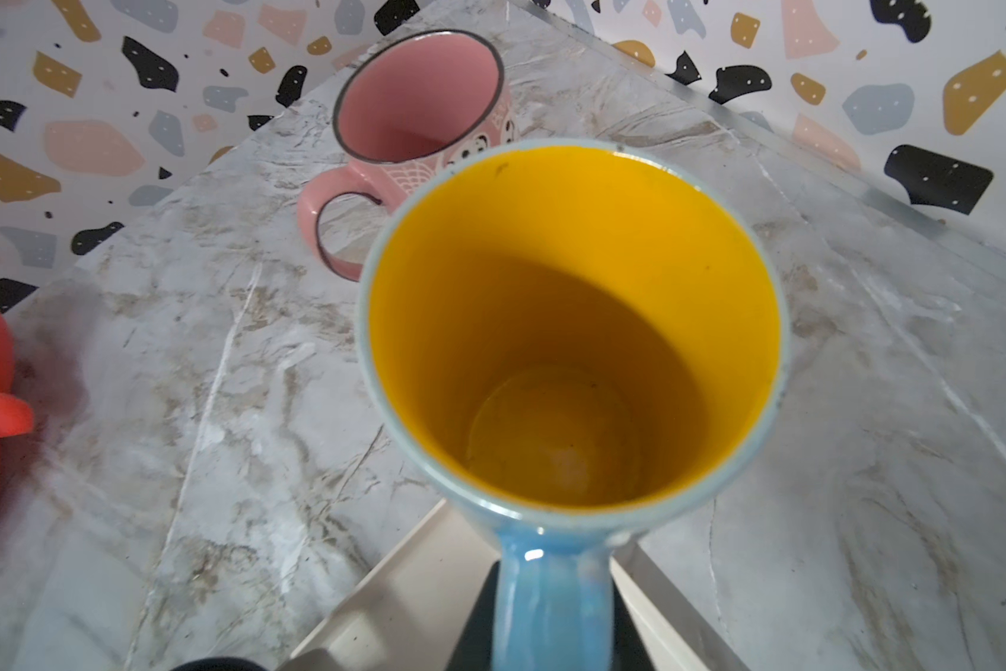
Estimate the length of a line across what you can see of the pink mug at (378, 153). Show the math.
True size ≈ 12.6 cm
Endpoints: (298, 227), (495, 49)
Size in pixels = sqrt((495 - 298)^2 + (227 - 49)^2) = 266 px
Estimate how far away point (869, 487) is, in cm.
20.7
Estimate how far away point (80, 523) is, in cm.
26.9
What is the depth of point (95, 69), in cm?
35.6
